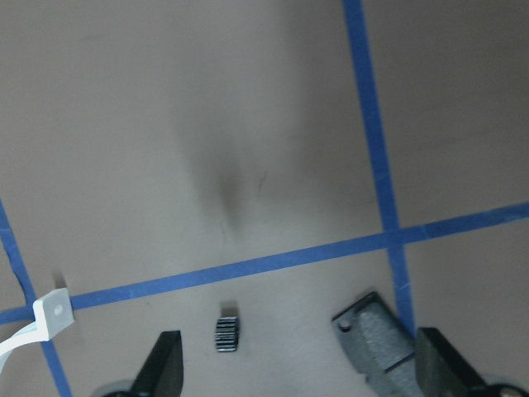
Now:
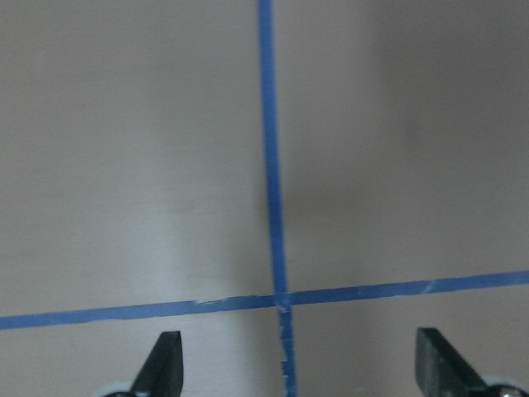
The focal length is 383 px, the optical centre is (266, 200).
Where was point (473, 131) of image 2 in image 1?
out of view
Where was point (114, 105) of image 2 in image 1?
out of view
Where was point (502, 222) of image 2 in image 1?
out of view
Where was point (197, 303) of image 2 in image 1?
out of view
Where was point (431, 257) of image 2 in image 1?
out of view
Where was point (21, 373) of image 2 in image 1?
[454, 292]
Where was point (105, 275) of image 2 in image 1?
out of view
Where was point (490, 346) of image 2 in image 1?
out of view
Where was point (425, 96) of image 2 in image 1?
out of view
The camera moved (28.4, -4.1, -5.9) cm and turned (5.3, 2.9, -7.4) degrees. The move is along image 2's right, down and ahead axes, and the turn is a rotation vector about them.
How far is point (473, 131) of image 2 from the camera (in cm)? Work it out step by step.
In image 1: out of view, so can't triangulate
Estimated depth ≈ 26.0 cm
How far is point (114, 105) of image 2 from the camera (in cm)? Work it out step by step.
In image 1: out of view, so can't triangulate
Estimated depth ≈ 26.8 cm
